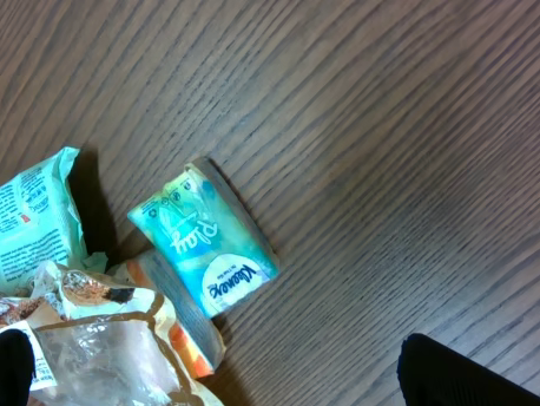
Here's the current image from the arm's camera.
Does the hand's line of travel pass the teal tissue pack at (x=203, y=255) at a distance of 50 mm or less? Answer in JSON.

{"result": true}

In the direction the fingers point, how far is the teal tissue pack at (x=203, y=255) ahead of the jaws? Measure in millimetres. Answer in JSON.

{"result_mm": 100}

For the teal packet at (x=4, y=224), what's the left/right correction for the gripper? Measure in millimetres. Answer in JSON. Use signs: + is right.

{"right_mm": -129}

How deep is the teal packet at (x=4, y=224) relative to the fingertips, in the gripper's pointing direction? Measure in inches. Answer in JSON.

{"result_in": 5.1}

